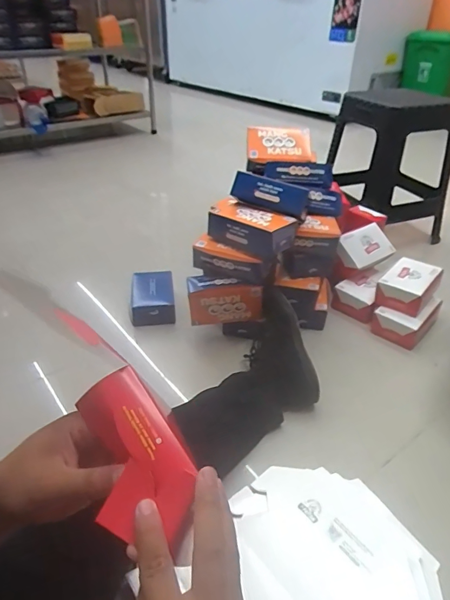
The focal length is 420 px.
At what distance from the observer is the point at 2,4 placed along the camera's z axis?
159.9cm

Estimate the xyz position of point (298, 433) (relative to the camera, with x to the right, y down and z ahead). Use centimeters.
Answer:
(14.7, 26.8, 84.8)

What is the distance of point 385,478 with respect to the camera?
0.771 m

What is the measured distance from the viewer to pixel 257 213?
946 millimetres

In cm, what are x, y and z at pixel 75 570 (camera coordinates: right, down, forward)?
(-17.5, 31.6, 49.3)

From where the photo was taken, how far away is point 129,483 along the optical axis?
0.311 metres

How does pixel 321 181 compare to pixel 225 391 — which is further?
pixel 321 181

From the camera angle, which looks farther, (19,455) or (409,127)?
(409,127)

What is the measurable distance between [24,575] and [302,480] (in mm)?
436

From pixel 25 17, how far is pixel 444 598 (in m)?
2.246

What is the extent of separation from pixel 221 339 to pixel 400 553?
583 millimetres

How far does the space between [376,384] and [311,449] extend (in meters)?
0.244

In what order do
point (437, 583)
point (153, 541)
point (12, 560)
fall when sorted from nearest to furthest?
point (153, 541), point (12, 560), point (437, 583)

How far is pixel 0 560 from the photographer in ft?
1.542

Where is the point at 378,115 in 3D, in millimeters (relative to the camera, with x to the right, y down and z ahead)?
(458, -550, 1261)

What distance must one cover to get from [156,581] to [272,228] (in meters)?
0.725

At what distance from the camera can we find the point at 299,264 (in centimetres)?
106.1

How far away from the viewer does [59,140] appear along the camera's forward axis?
2404mm

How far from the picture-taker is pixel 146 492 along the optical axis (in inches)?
12.08

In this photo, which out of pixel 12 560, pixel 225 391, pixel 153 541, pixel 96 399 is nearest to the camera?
pixel 153 541

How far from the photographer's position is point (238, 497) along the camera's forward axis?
0.708m

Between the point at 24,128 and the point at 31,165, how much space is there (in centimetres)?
32.4

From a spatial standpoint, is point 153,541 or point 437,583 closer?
point 153,541
